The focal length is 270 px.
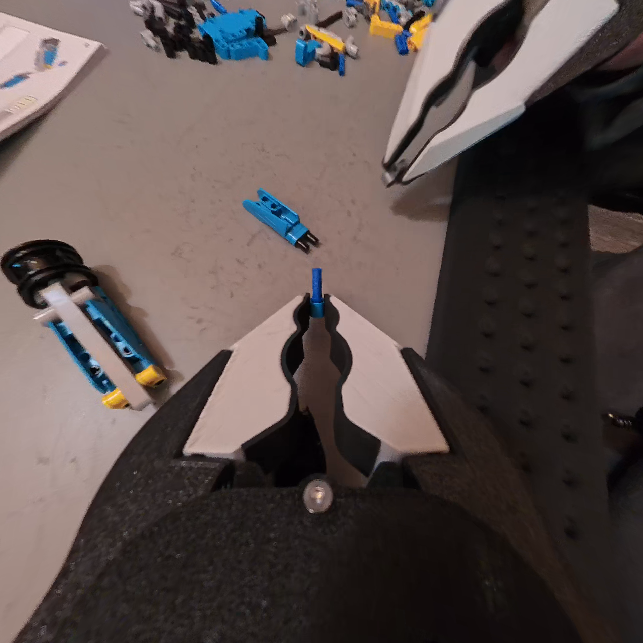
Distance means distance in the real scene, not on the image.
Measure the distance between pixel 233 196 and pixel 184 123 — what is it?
3.01 inches

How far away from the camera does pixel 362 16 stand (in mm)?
281

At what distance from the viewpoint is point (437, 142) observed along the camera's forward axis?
0.489 feet

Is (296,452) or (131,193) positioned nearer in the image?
(296,452)

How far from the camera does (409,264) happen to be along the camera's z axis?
0.189 meters

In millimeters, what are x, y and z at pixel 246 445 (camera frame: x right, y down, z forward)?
(-18, 30, 64)

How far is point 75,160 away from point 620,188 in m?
0.413

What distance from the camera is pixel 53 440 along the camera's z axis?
0.128 metres

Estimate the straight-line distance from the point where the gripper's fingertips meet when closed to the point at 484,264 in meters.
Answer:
0.108

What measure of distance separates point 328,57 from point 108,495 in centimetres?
33.6

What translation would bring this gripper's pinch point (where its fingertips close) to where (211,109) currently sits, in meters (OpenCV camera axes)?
(-0.086, -0.152, 0.059)

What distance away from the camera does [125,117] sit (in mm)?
198

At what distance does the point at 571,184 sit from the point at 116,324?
1.051 ft

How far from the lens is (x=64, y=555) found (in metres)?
0.116

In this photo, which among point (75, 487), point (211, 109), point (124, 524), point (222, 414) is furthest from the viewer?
point (211, 109)

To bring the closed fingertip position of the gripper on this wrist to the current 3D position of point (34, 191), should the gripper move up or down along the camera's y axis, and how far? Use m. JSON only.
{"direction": "up", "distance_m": 0.067}

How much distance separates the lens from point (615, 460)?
0.163 meters

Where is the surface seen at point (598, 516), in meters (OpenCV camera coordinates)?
(0.133, 0.094, 0.130)

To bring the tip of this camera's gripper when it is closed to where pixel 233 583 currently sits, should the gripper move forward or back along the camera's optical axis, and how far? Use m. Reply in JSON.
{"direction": "back", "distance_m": 0.111}

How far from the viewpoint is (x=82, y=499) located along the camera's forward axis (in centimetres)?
12.3

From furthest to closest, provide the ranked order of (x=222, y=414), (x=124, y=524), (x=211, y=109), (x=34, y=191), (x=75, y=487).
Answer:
(x=211, y=109), (x=34, y=191), (x=75, y=487), (x=222, y=414), (x=124, y=524)

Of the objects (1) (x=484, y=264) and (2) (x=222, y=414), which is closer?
(2) (x=222, y=414)

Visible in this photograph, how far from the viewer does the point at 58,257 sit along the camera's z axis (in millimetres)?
133

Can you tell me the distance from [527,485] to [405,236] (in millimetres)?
160

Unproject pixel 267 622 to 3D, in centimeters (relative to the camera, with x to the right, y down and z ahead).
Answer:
(-0.8, 4.2, 3.8)

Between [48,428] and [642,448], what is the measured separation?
0.321 meters

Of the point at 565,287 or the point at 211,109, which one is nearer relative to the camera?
the point at 565,287
